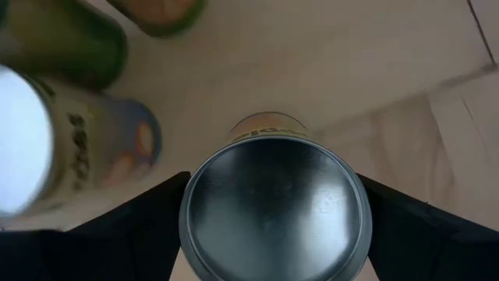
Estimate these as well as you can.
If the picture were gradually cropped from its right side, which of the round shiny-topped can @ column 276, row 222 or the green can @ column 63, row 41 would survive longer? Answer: The green can.
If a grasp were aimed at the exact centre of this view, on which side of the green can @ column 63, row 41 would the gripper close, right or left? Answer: Right.
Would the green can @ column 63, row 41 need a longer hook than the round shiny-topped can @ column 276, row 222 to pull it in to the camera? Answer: Yes.
